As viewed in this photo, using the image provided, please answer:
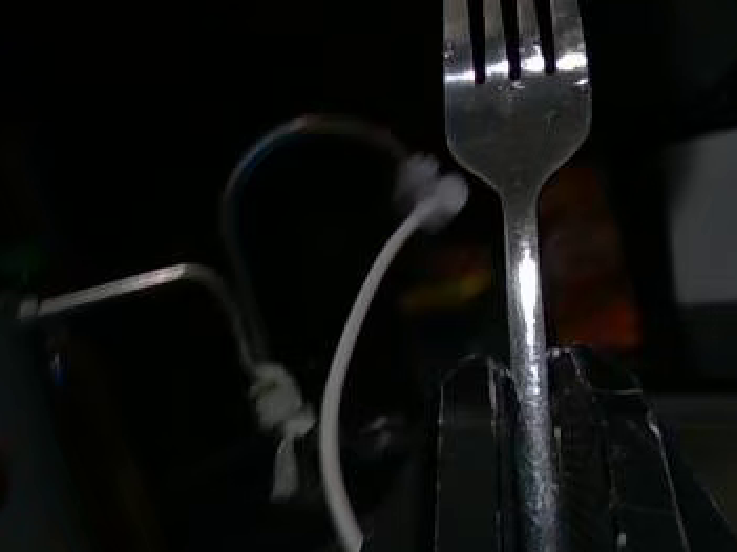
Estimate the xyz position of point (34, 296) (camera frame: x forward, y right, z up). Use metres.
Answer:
(0.507, -0.190, -0.011)

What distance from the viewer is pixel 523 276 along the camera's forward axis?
0.339ft

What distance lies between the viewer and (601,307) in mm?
790

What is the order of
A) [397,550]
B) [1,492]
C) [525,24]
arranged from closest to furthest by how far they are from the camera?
1. [397,550]
2. [525,24]
3. [1,492]

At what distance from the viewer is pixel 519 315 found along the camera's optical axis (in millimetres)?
99

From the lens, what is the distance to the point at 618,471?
77mm

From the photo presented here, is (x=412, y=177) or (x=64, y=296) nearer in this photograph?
(x=64, y=296)

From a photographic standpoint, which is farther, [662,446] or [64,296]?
[64,296]

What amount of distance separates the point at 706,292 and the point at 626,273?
150 millimetres

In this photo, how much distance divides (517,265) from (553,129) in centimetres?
2.4

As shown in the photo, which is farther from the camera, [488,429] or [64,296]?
[64,296]

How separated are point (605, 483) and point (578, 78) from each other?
0.211 feet

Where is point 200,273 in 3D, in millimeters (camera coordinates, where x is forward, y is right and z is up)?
(521, -100, 2)

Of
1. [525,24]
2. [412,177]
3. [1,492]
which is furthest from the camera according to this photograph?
[412,177]

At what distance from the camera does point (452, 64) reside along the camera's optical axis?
12.6cm

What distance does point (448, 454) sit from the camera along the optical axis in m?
0.082

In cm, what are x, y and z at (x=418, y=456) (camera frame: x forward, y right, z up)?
(8.5, 0.5, -1.8)

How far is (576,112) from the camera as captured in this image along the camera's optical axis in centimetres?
11.7

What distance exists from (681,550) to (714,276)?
0.877 metres

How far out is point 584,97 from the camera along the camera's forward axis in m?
0.118

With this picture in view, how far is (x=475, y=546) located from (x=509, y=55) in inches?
3.08

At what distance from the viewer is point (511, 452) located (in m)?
0.084

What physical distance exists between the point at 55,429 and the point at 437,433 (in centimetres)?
46.2
